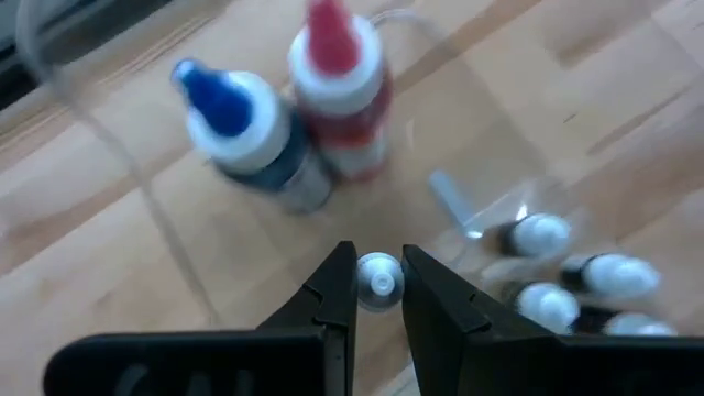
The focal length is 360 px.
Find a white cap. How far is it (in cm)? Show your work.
Location: (622, 276)
Edge pixels: (618, 296), (625, 256)
Span in pixels = sqrt((625 - 618)^2 + (296 - 256)^2) = 41 px
Real span: about 1.7 cm
Distance from the camera = focal length * real span / span in pixels = 360 * 1.7 / 41 = 14.9 cm
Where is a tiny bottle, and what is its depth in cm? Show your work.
Location: (380, 273)
Edge pixels: (381, 252), (381, 311)
Span in pixels = 311 - 252 = 59 px
Real span: about 1.6 cm
Distance from the camera = focal length * real span / span in pixels = 360 * 1.6 / 59 = 9.8 cm
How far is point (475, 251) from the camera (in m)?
0.189
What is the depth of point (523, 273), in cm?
18.5
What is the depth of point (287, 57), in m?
0.214
